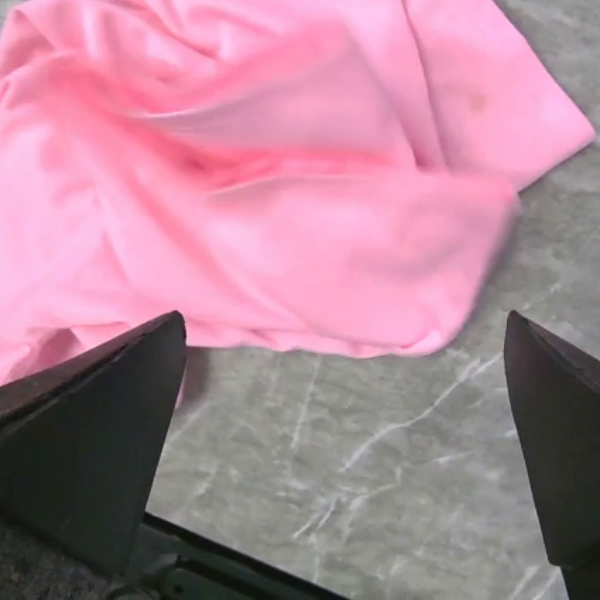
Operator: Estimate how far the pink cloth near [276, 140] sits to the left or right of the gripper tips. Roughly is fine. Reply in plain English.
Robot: 43 mm to the left to line up with the pink cloth near [276, 140].
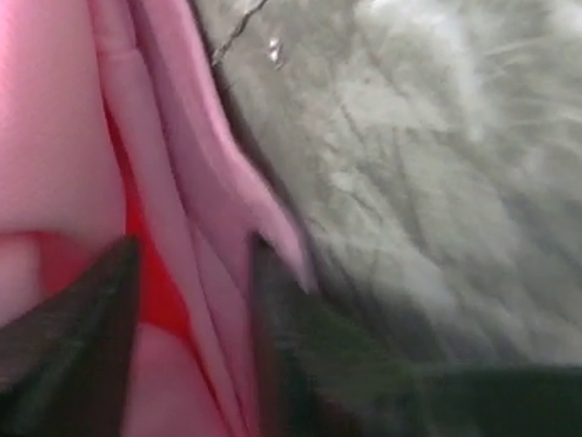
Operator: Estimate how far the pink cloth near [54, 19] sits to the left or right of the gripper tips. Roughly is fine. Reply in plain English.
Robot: 28 mm to the left to line up with the pink cloth near [54, 19].
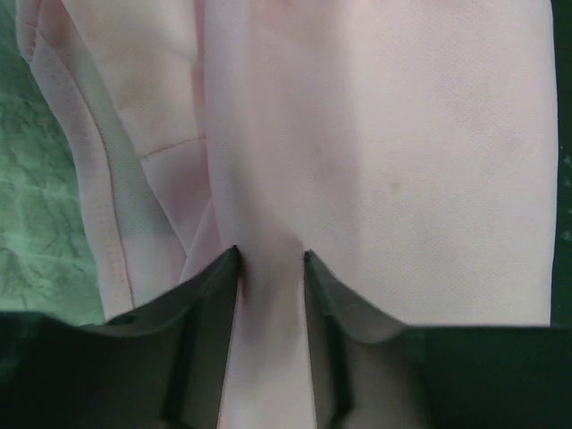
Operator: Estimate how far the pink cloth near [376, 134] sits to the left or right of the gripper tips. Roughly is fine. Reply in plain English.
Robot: 45 mm to the right to line up with the pink cloth near [376, 134].
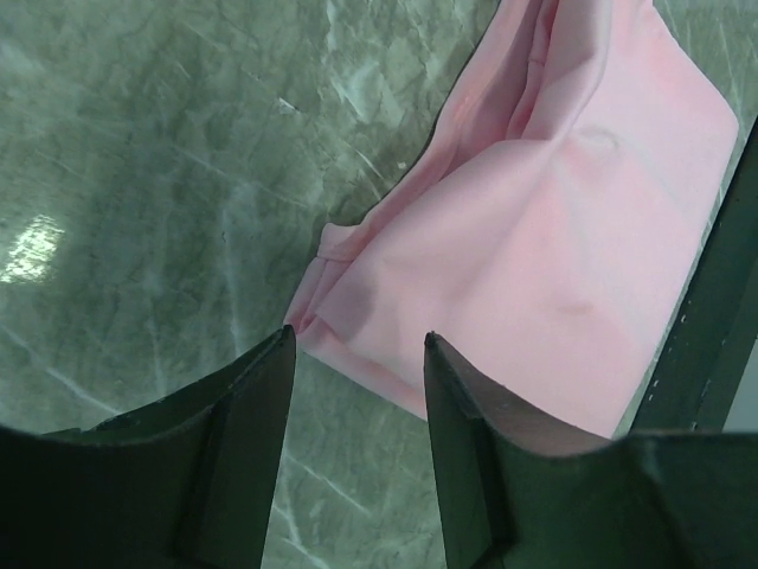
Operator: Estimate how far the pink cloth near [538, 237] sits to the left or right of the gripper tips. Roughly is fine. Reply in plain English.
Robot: 76 mm to the right to line up with the pink cloth near [538, 237].
